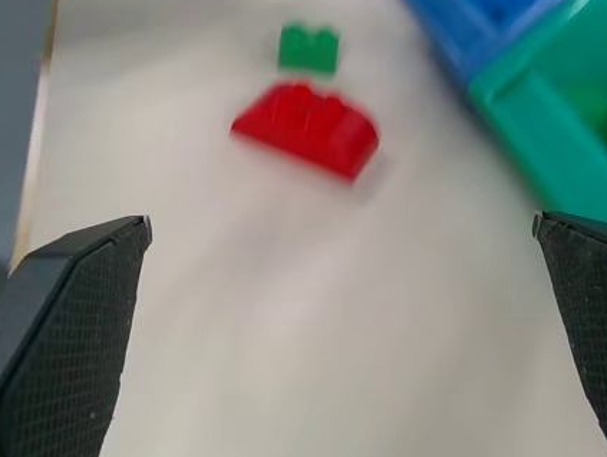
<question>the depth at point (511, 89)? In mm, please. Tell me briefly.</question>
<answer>The estimated depth of point (511, 89) from the camera is 239 mm.</answer>
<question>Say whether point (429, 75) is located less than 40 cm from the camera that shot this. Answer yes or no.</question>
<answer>Yes</answer>
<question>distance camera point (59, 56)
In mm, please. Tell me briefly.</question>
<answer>Relative to the camera, point (59, 56) sits at a depth of 298 mm.</answer>
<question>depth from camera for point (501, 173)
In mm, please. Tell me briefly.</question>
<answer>The distance between the lens and point (501, 173) is 256 mm.</answer>
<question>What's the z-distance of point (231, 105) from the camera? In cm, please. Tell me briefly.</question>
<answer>Point (231, 105) lies at roughly 28 cm from the camera.</answer>
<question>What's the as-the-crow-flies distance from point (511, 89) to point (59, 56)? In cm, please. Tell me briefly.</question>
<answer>The distance separating point (511, 89) and point (59, 56) is roughly 23 cm.</answer>
